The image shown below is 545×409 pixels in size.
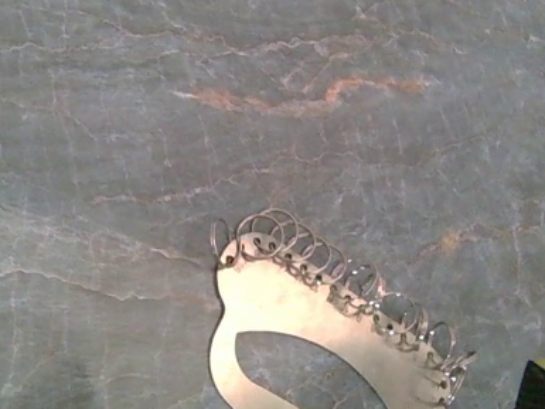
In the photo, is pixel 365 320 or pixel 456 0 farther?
pixel 456 0

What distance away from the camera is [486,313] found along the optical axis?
0.34 m

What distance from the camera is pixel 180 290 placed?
0.810ft

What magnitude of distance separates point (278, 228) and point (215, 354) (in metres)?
0.07

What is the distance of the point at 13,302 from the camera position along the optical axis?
211mm

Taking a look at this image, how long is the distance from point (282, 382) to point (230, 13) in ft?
0.63

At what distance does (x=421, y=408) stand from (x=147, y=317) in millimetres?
157

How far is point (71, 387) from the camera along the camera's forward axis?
21.4 cm

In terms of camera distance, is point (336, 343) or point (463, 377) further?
point (463, 377)

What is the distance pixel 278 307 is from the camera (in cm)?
27.0

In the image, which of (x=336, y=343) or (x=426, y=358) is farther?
(x=426, y=358)

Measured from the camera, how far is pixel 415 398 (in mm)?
300

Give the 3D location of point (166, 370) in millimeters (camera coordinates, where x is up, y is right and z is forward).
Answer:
(-70, -45, 236)

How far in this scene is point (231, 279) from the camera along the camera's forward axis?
0.856ft

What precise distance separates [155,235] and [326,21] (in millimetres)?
174

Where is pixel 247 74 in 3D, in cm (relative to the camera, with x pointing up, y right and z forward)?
(6.9, -1.4, 29.5)

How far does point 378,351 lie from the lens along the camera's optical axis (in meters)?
0.29

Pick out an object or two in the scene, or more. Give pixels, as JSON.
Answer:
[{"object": "keyring", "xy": [276, 307]}]
